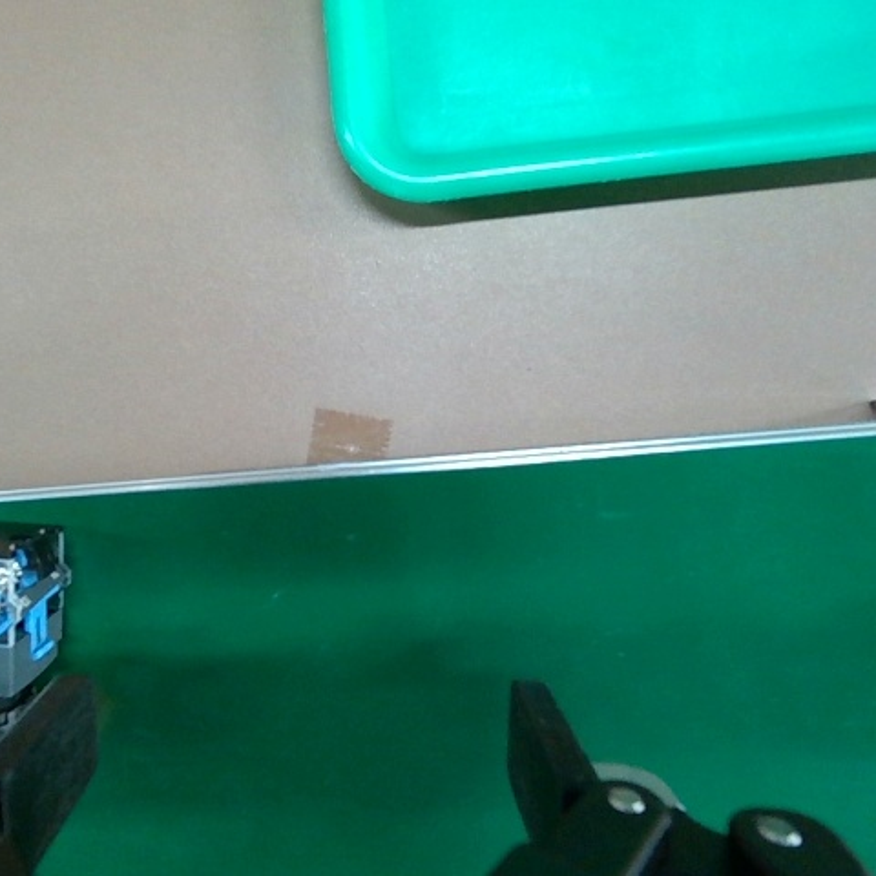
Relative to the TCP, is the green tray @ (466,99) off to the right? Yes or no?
Yes.

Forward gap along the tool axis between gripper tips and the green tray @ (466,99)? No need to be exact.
11 centimeters.

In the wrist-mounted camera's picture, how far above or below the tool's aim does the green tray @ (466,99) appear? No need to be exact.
Up 17 centimeters.

